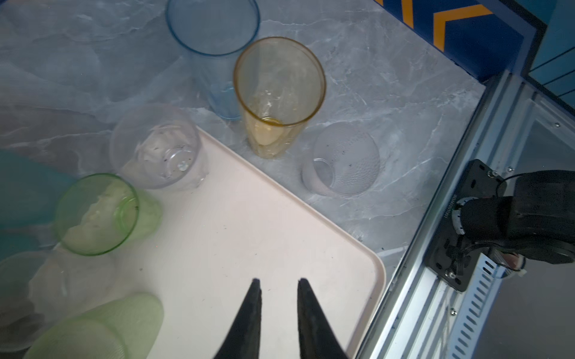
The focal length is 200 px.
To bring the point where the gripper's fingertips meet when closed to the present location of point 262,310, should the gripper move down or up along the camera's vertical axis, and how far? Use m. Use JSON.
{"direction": "down", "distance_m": 0.116}

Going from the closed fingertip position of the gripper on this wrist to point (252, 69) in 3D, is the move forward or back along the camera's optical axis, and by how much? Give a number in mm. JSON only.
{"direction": "forward", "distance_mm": 98}

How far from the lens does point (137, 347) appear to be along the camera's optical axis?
0.555ft

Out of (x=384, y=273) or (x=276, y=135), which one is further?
(x=384, y=273)

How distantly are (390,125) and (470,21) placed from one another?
25.5 cm

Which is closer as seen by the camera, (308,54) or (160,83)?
(308,54)

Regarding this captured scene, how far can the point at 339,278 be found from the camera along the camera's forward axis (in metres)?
0.286

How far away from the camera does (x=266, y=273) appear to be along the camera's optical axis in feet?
0.906

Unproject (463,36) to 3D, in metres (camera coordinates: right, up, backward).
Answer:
(0.363, 0.258, -0.400)

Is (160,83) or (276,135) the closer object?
(276,135)

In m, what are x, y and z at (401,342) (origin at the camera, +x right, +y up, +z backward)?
(0.171, -0.220, -0.284)

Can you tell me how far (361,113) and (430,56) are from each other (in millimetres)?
191

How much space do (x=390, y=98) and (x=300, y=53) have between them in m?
0.242

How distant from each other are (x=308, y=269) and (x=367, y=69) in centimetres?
33.3

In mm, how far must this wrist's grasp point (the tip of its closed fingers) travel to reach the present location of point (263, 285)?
200

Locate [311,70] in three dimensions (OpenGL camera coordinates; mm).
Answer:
(30, 96, -196)

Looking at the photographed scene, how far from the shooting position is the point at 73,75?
0.975 feet

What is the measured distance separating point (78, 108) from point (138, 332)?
298 mm

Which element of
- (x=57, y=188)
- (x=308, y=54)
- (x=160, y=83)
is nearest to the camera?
(x=308, y=54)

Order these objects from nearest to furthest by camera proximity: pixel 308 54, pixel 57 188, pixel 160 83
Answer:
pixel 308 54 → pixel 57 188 → pixel 160 83

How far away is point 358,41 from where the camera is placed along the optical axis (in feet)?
1.220

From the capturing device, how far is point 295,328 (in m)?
0.267

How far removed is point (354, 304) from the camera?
0.282 m

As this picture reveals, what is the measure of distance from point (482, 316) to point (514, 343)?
2.24 inches

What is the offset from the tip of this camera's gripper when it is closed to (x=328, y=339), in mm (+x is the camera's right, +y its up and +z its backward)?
(15, 5, 33)

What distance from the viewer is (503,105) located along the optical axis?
38.3 cm

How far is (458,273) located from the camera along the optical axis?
0.973 ft
